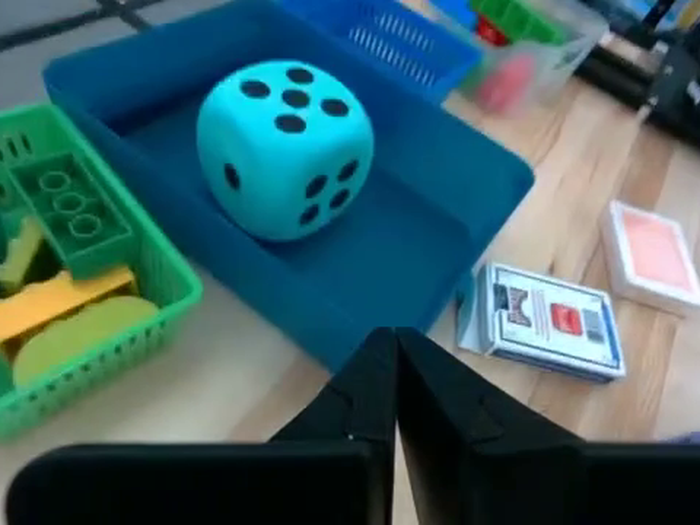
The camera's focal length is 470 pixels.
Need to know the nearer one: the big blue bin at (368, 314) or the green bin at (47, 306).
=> The green bin.
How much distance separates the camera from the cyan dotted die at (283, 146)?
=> 24.4 cm.
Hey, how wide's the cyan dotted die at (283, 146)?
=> 10.3 cm.
